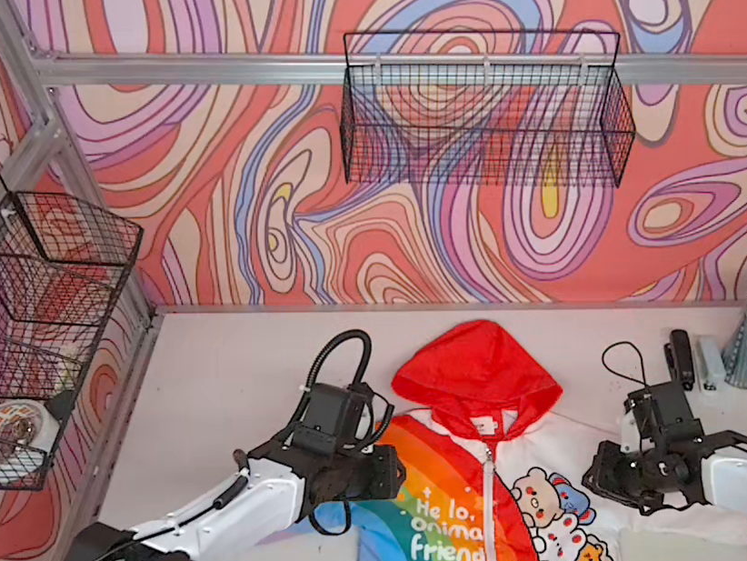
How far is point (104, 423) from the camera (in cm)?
112.3
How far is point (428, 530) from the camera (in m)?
0.920
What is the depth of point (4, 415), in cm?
74.1
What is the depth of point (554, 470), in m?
1.001
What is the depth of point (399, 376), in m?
1.066
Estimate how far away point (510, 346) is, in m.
1.143
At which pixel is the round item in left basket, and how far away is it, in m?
(7, 430), 0.748 m
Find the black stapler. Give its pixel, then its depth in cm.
(681, 362), 110.1 cm
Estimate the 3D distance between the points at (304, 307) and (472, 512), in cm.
52.9
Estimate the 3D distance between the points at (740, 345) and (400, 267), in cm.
58.7
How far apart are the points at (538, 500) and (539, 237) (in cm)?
46.1
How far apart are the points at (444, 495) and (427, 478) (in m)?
0.036
